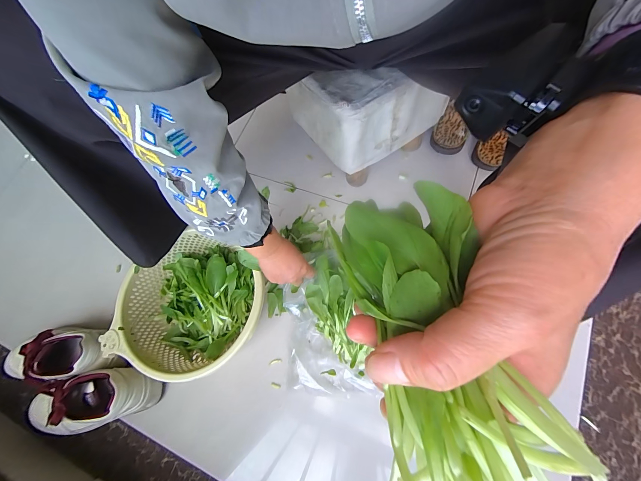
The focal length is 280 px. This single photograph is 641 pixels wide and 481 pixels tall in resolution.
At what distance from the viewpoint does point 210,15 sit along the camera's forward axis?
164 mm

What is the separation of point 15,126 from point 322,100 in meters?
0.37

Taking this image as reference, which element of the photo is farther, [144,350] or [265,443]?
[265,443]

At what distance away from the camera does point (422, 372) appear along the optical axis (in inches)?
3.78

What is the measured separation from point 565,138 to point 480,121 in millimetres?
41

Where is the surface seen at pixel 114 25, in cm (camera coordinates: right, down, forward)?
(-13.1, -13.7, 17.5)

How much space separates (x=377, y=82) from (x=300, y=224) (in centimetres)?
32.9

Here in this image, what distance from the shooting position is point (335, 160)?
0.56 metres

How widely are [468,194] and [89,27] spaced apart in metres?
0.66

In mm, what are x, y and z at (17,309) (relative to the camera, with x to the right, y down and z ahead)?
(-901, 206, 822)

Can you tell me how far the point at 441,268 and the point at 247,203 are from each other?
26.4 centimetres

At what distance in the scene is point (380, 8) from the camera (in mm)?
160

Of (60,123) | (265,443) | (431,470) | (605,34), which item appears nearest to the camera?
(431,470)

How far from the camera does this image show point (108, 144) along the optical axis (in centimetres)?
31.3

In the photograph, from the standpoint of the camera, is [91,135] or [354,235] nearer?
[354,235]

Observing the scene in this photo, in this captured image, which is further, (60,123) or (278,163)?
(278,163)

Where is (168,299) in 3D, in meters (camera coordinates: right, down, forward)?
(-0.347, 0.133, 0.628)

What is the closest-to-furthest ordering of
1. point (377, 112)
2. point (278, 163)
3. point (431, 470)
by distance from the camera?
point (431, 470), point (377, 112), point (278, 163)

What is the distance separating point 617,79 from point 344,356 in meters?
0.51

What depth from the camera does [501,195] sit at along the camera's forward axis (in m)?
0.13

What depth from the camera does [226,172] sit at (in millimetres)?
300

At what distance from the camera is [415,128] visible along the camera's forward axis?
21.39 inches

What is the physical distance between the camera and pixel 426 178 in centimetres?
66.0
